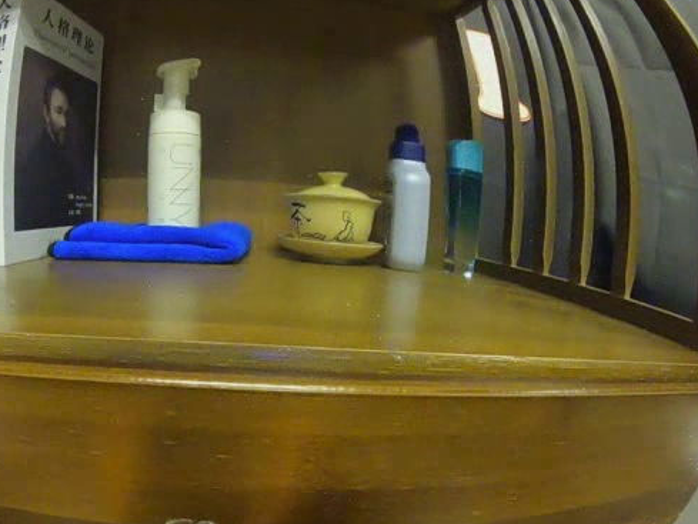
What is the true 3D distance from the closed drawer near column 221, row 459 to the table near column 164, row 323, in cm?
approx. 5.1 centimeters
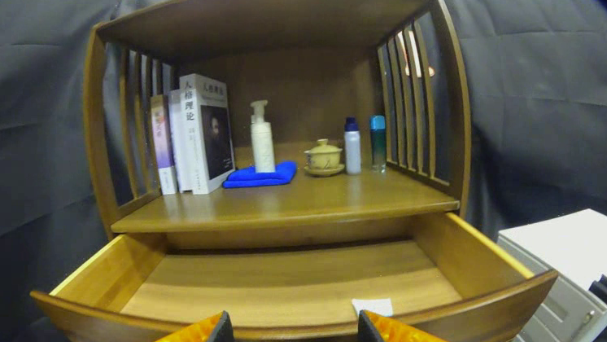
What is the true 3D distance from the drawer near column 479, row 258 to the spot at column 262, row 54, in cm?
approx. 68.8 centimeters
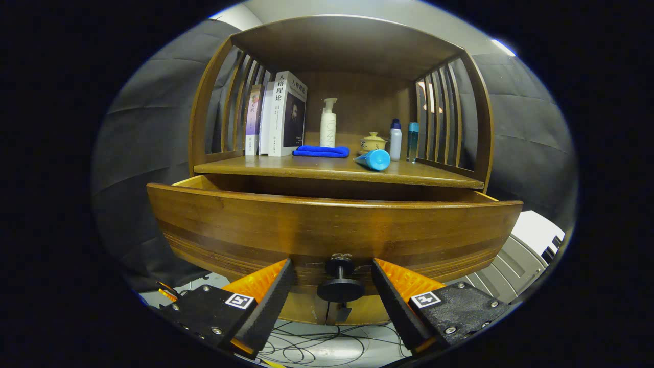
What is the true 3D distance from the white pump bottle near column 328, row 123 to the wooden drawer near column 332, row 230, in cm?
approx. 39.4 centimeters
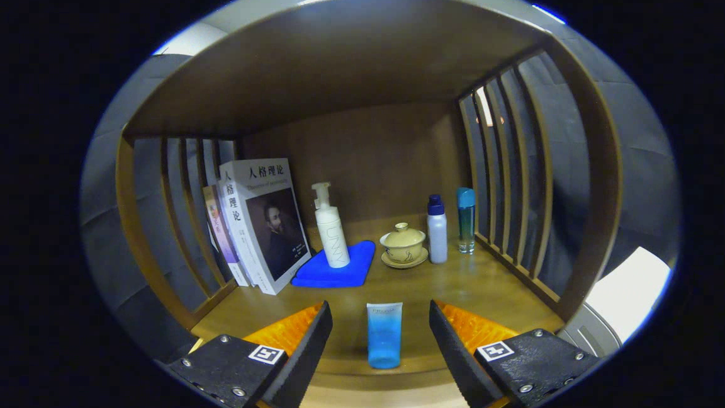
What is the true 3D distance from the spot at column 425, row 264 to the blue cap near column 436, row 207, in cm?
approx. 12.6 centimeters
